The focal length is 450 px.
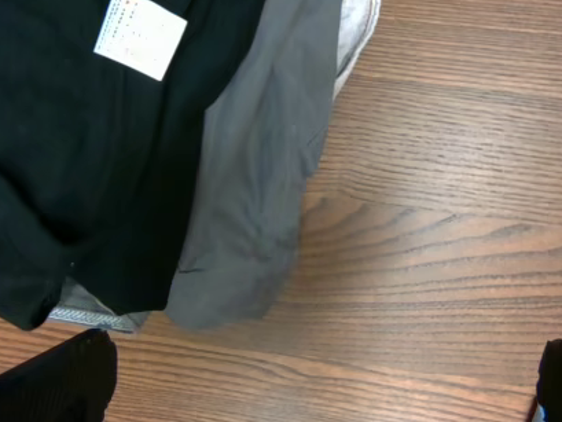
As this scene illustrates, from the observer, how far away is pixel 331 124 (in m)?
0.318

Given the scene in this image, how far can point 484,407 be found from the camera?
0.318 metres

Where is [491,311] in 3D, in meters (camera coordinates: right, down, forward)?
(0.153, 0.073, 0.311)

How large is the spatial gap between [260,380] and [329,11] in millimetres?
262

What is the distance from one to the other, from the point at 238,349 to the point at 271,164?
16.3cm

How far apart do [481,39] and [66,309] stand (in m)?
0.315

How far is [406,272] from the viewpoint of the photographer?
1.046 ft

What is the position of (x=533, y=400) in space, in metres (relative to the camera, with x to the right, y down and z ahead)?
(0.186, 0.140, 0.312)

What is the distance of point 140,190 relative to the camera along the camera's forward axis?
20.1cm

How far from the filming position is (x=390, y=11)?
30.4 cm

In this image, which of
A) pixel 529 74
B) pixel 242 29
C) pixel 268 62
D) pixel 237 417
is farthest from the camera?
pixel 237 417

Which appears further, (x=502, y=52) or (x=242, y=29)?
(x=502, y=52)

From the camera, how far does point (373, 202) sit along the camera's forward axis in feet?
1.043

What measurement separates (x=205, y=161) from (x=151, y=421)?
0.241 meters

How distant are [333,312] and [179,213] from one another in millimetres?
160

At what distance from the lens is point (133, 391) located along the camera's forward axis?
361mm

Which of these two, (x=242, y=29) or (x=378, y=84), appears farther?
(x=378, y=84)

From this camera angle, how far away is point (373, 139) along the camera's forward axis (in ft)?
1.030

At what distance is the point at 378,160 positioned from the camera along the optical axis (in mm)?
315

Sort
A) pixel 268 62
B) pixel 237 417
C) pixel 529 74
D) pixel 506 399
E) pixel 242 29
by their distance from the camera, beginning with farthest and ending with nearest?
pixel 237 417 > pixel 506 399 > pixel 529 74 > pixel 268 62 > pixel 242 29

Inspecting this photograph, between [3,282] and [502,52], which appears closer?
[3,282]

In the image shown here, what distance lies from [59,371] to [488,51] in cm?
31.4

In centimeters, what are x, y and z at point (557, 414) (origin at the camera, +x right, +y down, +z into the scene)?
(5.5, 4.1, 8.5)
